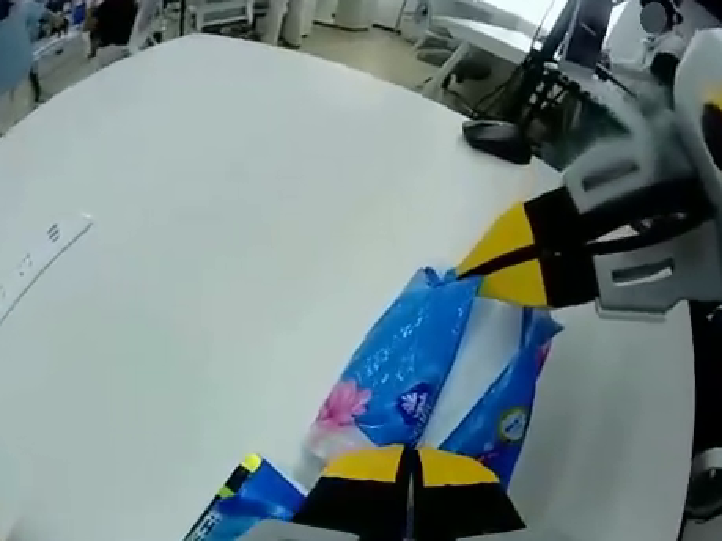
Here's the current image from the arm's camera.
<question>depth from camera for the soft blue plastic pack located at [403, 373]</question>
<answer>136 millimeters.</answer>
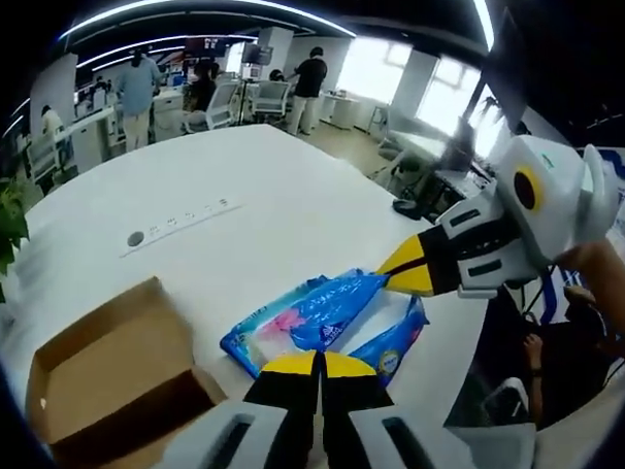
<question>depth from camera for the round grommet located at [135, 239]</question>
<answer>326 millimeters.</answer>
